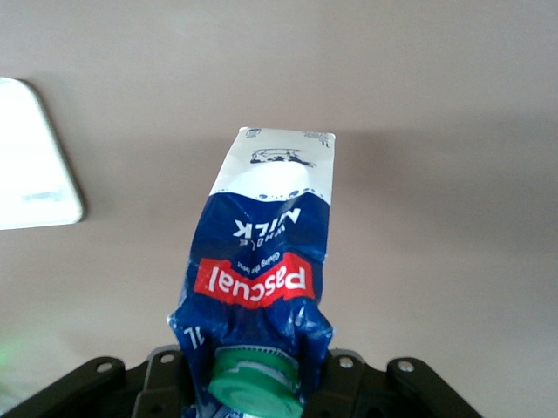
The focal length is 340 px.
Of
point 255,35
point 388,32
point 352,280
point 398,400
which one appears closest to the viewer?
point 398,400

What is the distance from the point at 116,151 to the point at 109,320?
0.34 meters

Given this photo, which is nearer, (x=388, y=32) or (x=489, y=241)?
(x=388, y=32)

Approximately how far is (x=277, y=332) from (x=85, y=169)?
1.613 feet

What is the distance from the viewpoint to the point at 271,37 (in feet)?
1.23

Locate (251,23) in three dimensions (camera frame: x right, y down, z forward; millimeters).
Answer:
(-33, -208, 374)

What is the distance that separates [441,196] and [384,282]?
145mm

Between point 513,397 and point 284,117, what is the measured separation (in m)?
0.54

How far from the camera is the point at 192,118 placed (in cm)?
43.4

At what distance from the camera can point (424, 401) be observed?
93 millimetres

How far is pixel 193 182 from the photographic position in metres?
0.47

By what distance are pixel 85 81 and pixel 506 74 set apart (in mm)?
503

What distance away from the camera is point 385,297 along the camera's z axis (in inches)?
19.04

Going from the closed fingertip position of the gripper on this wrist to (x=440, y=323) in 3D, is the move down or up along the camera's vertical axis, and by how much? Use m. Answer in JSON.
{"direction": "down", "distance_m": 0.103}

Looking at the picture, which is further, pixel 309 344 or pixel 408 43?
pixel 408 43

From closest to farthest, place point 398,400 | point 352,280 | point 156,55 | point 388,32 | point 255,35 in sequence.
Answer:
point 398,400
point 388,32
point 255,35
point 156,55
point 352,280

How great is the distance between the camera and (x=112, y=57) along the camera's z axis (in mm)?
423

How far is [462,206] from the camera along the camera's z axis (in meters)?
0.41

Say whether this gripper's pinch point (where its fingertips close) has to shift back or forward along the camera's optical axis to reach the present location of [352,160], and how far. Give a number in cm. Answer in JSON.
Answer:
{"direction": "forward", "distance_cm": 24.9}

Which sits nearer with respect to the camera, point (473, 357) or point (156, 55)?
point (156, 55)

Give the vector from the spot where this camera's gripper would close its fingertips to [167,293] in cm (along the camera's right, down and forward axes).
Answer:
(-18.1, 8.2, 40.5)

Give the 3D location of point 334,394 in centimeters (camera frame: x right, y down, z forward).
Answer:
(1.5, 5.2, 9.5)

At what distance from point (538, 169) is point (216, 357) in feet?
1.36

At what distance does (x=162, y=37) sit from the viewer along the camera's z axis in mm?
399

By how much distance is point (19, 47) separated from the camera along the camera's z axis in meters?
0.44

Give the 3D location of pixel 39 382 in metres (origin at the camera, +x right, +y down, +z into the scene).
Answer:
(-0.554, 0.396, 0.768)

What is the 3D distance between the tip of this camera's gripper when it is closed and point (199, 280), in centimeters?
5.2
